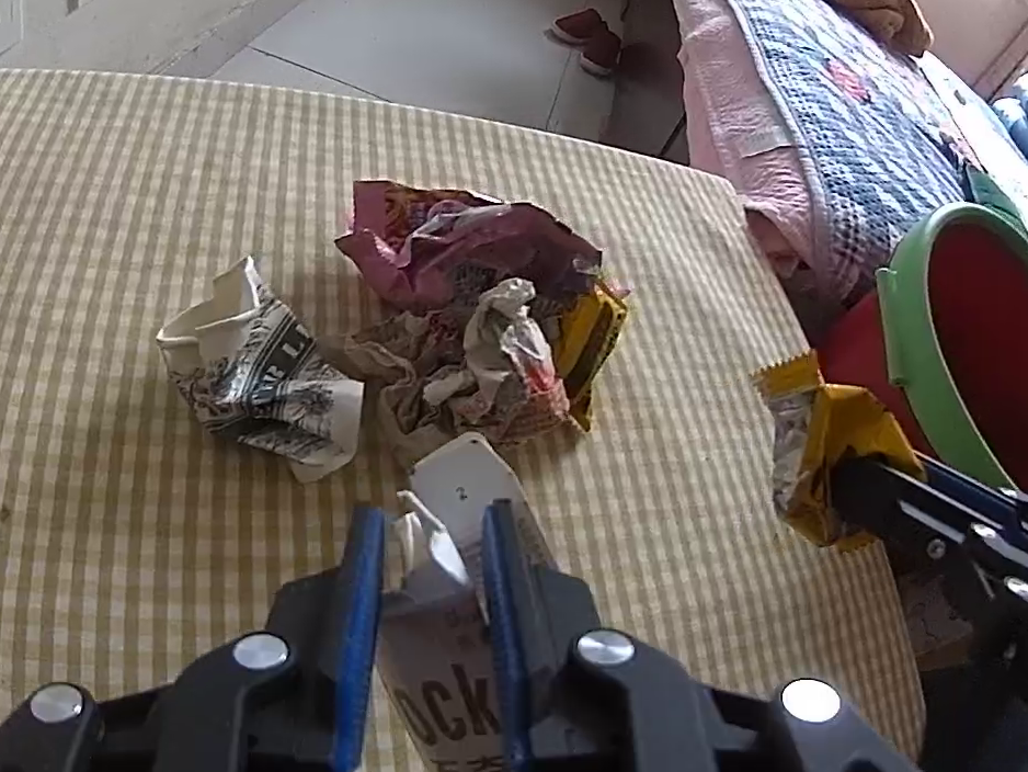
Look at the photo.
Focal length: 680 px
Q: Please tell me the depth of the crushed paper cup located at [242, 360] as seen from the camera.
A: 24.6 centimetres
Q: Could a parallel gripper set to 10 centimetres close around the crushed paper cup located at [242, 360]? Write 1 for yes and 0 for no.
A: 1
